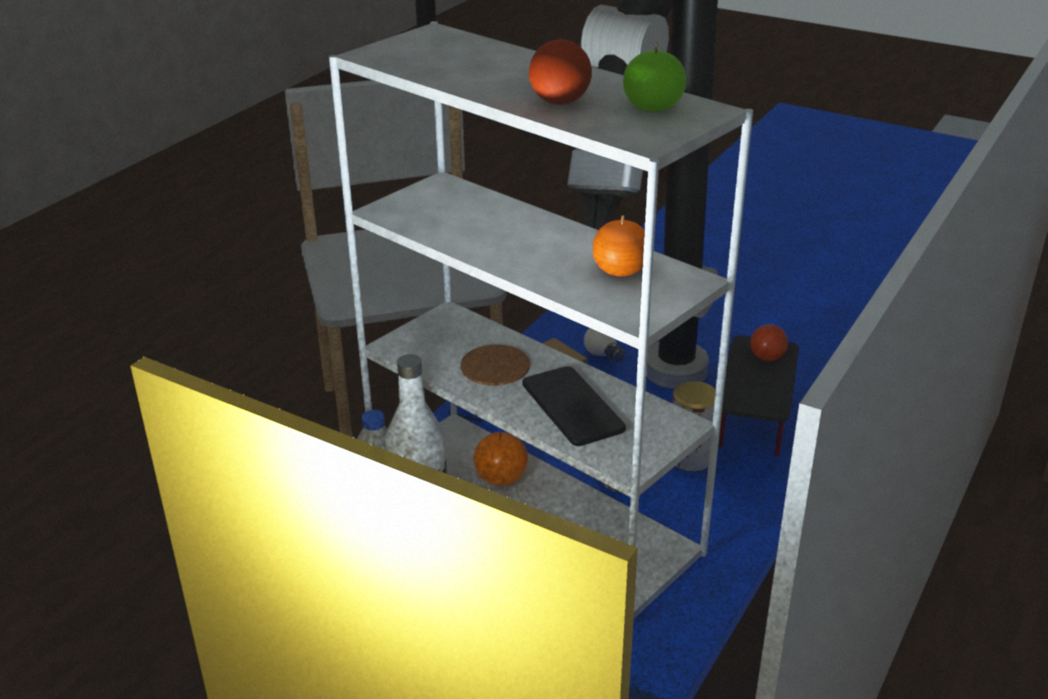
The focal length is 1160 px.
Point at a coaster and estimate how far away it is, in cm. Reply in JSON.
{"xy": [494, 364], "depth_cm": 155.1}
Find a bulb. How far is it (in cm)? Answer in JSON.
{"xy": [603, 345], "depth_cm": 193.2}
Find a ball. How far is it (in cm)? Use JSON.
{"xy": [769, 342], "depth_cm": 176.7}
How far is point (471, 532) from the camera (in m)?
1.087
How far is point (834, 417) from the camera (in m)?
1.103
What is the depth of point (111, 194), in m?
4.224
